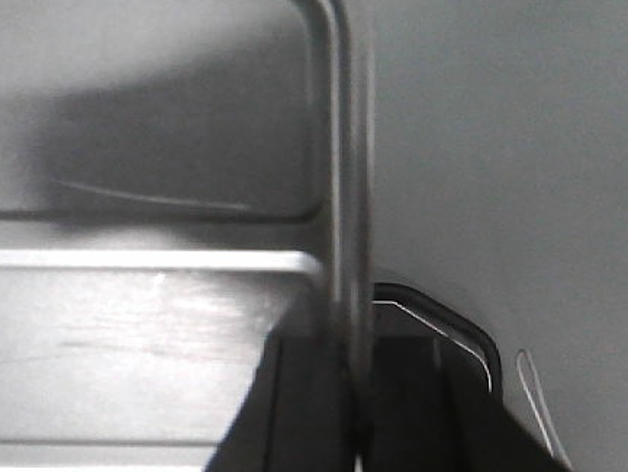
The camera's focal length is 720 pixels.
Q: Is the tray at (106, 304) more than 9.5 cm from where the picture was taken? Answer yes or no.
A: Yes
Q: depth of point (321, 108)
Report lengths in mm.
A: Point (321, 108) sits about 122 mm away.
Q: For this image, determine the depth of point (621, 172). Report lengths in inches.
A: The depth is 35.3 in.
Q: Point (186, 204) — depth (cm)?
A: 13.3 cm.
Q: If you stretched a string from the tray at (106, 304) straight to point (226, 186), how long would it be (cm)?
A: About 3.5 cm apart.
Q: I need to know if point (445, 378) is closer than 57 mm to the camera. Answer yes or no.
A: No
